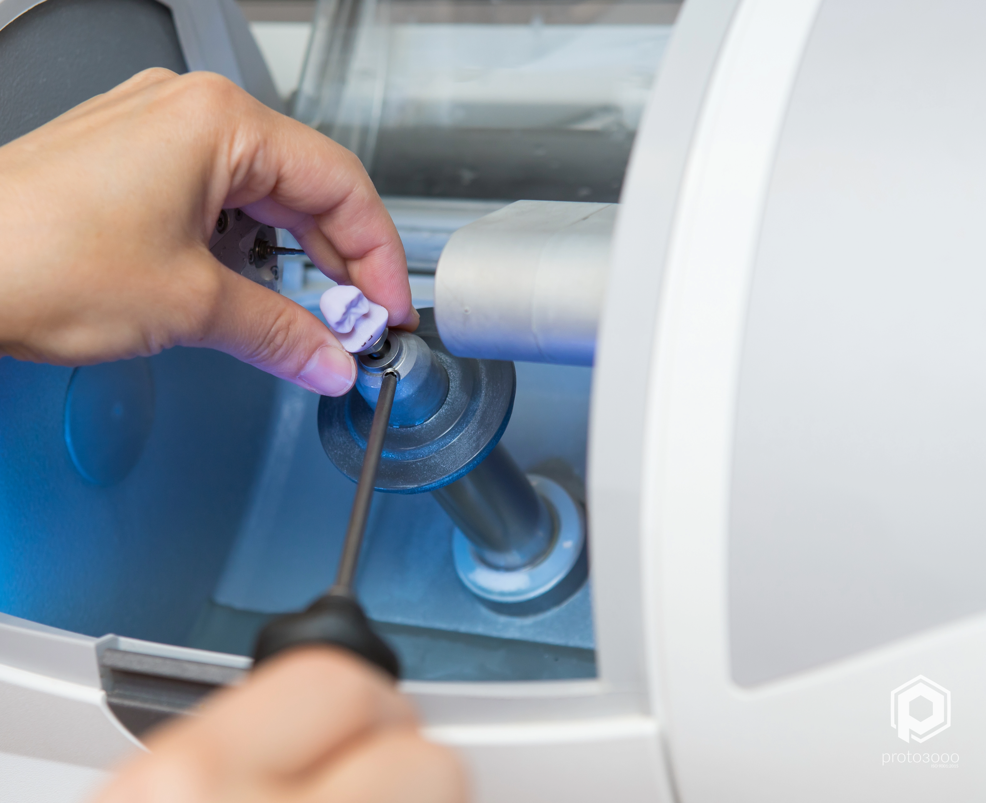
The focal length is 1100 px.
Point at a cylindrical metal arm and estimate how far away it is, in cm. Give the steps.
Pixel: (525, 282)
Opposite edges: (443, 337), (614, 221)
Size in the image = √((614 - 443)² + (337 - 221)²) = 207 px
True size ≈ 6.7 cm
Distance = focal length × true size / size in the image = 1100 × 6.7 / 207 = 35.6 cm
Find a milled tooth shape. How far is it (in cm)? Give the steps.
Pixel: (352, 316)
Opposite edges: (326, 290), (374, 339)
Size in the image = √((374 - 326)² + (339 - 290)²) = 69 px
True size ≈ 2.4 cm
Distance = focal length × true size / size in the image = 1100 × 2.4 / 69 = 38.3 cm
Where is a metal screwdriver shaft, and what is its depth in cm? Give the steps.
Pixel: (342, 601)
Opposite edges: (324, 643), (395, 373)
Size in the image = √((395 - 324)² + (643 - 373)²) = 279 px
True size ≈ 6.9 cm
Distance = focal length × true size / size in the image = 1100 × 6.9 / 279 = 27.2 cm
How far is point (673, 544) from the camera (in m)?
0.31
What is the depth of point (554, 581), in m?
0.52
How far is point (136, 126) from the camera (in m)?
0.38
